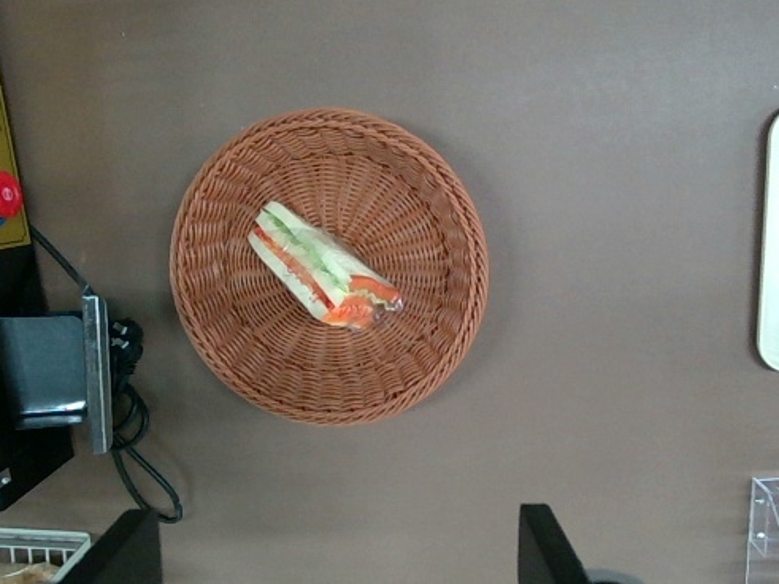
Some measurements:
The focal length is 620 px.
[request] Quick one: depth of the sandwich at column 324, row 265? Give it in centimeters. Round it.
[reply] 51cm
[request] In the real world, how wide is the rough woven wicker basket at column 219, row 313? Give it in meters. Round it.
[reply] 0.29m
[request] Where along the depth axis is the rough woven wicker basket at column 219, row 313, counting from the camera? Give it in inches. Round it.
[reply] 24in
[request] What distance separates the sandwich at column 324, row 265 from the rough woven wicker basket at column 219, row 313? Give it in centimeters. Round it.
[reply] 15cm
